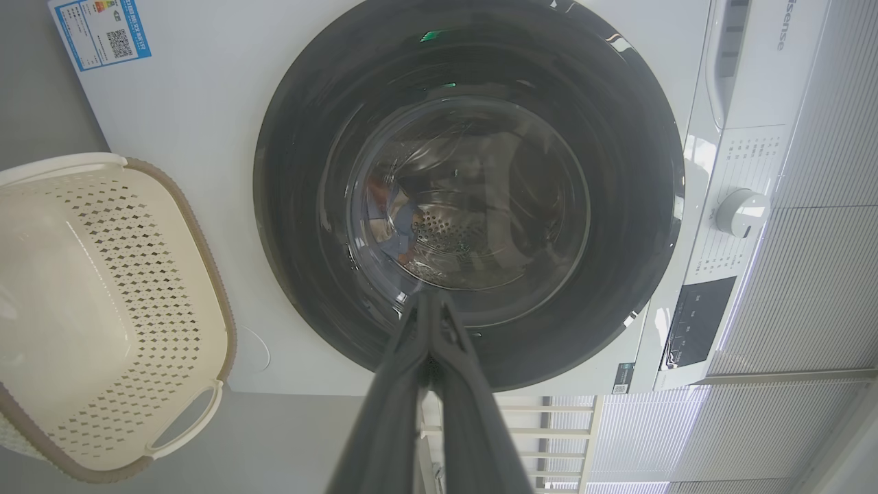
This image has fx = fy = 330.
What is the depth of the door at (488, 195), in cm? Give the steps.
True span ≈ 44.6 cm
Edges: (254, 195), (673, 195)
Apparent span = 673 - 254 = 419 px
Distance from the camera = focal length · true span / apparent span = 330 · 44.6 / 419 = 35.1 cm
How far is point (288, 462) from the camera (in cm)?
78.3
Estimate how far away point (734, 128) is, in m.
0.332
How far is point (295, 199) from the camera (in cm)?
37.0
